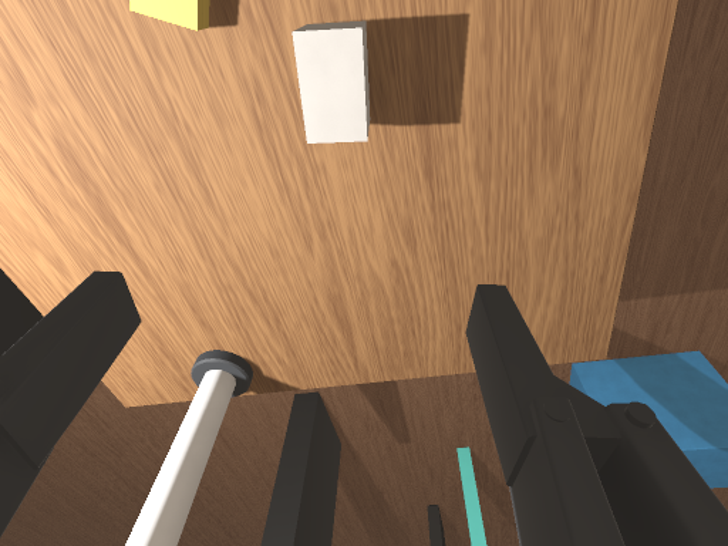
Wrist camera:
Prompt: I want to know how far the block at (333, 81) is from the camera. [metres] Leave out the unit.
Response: 0.311

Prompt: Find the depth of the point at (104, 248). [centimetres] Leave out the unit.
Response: 49.7

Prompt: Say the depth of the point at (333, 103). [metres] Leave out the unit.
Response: 0.320

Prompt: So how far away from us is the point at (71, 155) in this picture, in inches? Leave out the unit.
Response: 16.8

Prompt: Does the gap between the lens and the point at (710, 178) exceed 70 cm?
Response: Yes.

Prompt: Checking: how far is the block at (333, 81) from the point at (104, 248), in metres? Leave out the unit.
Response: 0.372

